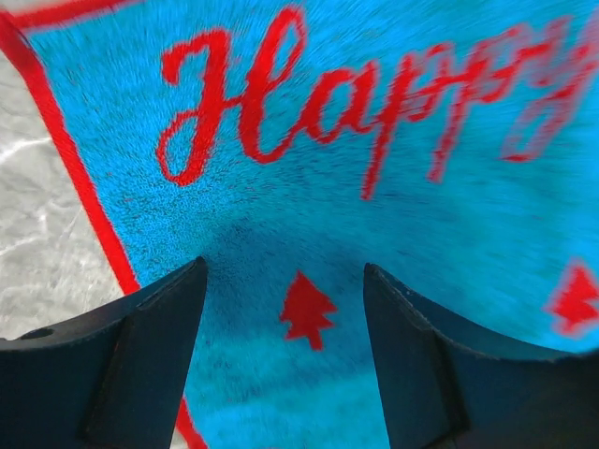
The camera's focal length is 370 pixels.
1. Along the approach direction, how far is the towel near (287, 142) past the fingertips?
3 cm
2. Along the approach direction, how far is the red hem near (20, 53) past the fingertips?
5 cm
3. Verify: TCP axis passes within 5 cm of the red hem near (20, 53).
No
